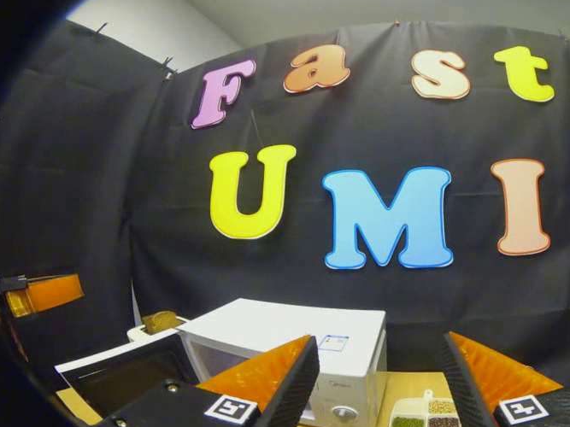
farther item, point (309, 211) vs the small divided dish at (425, 418) - point (309, 211)
depth of the white microwave oven at (353, 369) - 0.339 m
point (540, 241) depth from viewpoint - 0.452 m
the white microwave oven at (353, 369) distance from the small divided dish at (425, 418) - 0.282 m
